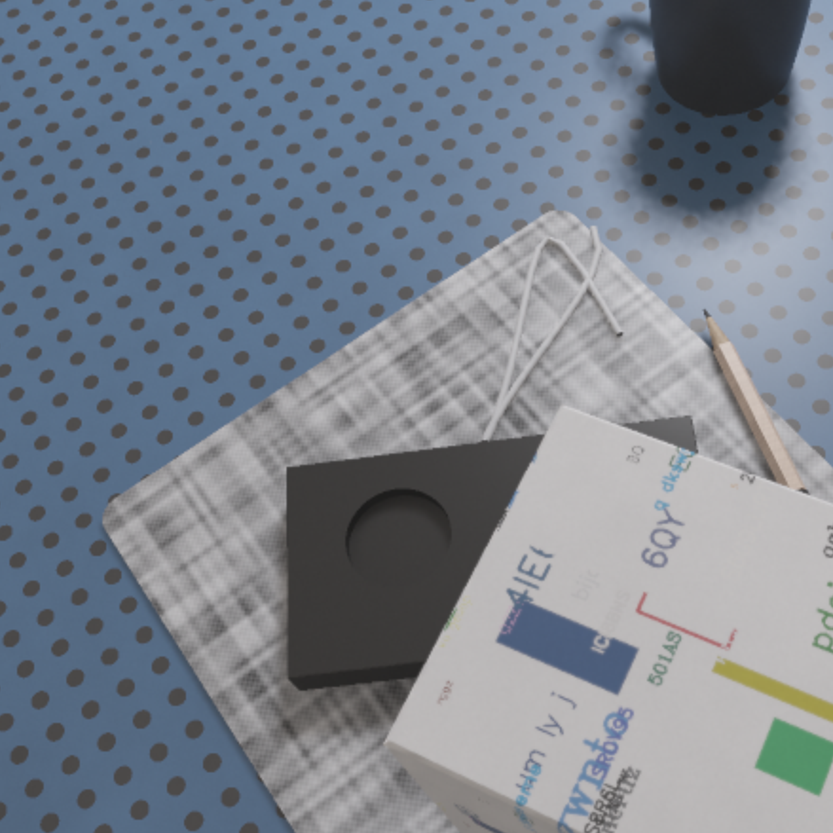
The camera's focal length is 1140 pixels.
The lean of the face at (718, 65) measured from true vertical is 4 deg.
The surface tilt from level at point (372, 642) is 0 deg.
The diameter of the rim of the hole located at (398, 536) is 0.044 m.
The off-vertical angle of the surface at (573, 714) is 90 deg.
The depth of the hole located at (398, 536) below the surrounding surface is 0.007 m.
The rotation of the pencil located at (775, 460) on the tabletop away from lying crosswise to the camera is 74 deg.
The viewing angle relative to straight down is 32 deg.
